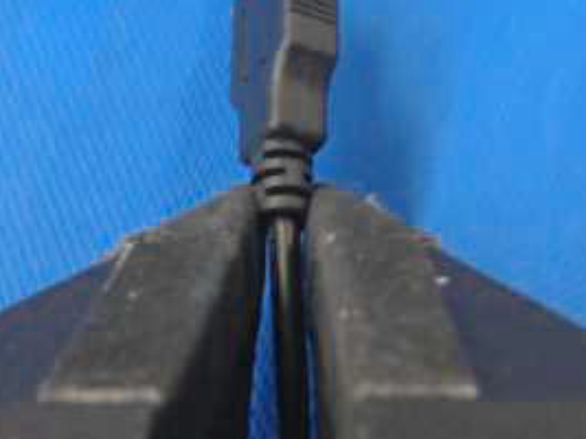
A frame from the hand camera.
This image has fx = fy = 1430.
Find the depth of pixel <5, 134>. 7.3 inches.
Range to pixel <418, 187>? 7.1 inches.
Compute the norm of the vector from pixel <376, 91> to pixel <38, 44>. 1.8 inches.
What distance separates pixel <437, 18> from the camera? 7.6 inches.
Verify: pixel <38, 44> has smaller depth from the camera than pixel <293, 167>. No.
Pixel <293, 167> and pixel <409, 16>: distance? 1.7 inches.
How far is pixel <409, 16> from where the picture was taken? 7.6 inches.
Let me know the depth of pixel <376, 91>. 7.3 inches.
